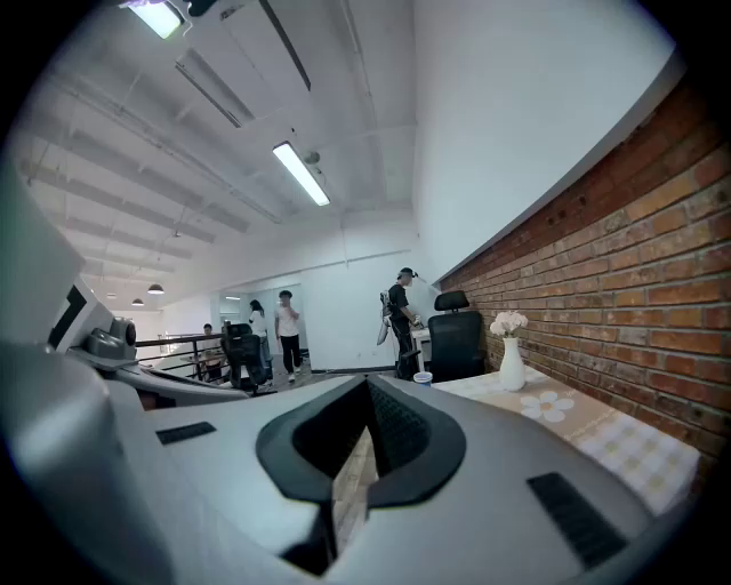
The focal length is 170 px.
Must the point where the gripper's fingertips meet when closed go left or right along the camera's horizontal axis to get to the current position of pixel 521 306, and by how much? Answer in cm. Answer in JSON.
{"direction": "right", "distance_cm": 91.3}

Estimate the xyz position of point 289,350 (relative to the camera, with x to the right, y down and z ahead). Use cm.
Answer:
(-153.9, 116.2, 317.0)

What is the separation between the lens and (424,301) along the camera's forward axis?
2.92 meters

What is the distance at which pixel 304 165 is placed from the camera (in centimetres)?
173.2

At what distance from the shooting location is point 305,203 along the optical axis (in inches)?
126.15

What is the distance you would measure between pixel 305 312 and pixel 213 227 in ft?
11.71

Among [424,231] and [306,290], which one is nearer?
[424,231]

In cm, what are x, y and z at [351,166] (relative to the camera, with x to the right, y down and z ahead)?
(-23.9, -190.5, 227.6)

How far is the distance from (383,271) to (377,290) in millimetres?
373

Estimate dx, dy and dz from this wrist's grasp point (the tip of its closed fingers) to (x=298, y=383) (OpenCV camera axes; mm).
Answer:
(-1215, 1586, 2657)

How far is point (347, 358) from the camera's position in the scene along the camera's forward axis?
10.315 ft

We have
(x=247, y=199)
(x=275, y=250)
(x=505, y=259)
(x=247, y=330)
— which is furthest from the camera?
(x=275, y=250)

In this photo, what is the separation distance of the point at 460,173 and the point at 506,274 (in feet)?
2.50

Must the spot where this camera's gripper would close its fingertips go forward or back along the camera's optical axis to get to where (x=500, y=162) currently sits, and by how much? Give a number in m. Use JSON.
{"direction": "forward", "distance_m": 0.462}

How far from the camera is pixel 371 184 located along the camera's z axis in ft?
9.03

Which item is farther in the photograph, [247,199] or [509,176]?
[247,199]

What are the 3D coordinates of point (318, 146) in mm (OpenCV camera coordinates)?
(-567, -1684, 1618)

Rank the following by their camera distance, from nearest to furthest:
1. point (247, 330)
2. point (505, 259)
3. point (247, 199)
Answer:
point (505, 259) → point (247, 330) → point (247, 199)

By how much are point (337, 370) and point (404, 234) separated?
9.503ft

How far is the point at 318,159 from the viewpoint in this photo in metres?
1.66

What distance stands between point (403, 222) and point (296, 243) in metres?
2.31

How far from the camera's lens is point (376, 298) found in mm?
3126

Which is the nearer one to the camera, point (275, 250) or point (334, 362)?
point (334, 362)

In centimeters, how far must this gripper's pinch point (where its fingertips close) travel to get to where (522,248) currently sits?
109.7

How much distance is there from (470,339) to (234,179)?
3784mm

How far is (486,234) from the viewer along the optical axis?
89.0 centimetres

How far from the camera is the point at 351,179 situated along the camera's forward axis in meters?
2.60
